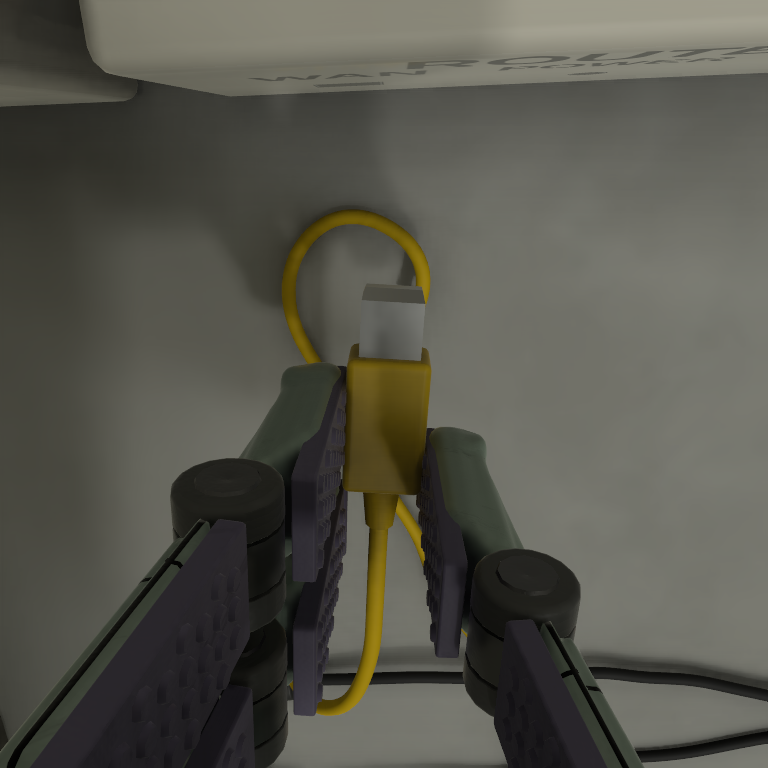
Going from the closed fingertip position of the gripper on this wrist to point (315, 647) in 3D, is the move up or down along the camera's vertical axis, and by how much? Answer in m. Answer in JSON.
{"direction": "down", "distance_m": 0.017}

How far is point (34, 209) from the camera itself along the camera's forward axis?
194 mm

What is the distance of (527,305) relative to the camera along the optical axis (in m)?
0.201

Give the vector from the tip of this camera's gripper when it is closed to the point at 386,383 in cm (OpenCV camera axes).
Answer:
(0.1, -2.3, -0.2)

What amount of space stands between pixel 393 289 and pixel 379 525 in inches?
1.96

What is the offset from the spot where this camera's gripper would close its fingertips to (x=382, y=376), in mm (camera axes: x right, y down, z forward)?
(0, -25, -3)

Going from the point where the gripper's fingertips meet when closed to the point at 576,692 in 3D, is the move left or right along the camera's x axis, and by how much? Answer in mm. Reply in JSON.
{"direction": "right", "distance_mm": 22}

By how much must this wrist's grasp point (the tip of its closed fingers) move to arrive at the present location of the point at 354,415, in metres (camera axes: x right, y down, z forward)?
(-0.005, -0.017, 0.000)

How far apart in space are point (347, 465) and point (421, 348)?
0.027 m

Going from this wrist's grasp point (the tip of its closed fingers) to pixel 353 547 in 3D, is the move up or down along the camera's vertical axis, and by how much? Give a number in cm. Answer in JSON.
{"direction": "down", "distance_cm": 3.2}

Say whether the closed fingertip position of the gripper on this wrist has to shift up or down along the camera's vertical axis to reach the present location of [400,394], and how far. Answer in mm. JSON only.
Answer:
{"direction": "up", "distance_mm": 21}

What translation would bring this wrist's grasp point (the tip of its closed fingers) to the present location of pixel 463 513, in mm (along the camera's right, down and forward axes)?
(13, -2, -20)

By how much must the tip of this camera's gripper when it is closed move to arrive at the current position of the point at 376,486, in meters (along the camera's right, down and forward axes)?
(-0.001, -0.003, 0.005)

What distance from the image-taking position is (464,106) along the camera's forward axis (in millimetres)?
183

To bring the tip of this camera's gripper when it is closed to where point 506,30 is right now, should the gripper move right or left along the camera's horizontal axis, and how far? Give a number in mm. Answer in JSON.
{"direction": "right", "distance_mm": 18}

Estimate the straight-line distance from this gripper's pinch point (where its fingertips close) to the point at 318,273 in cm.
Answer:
9.0

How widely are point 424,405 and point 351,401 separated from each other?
1.4cm

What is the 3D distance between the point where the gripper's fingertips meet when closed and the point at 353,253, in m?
0.090

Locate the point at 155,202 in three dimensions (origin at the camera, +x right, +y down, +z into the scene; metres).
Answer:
(-0.064, -0.051, 0.193)

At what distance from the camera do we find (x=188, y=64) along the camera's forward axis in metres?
0.104
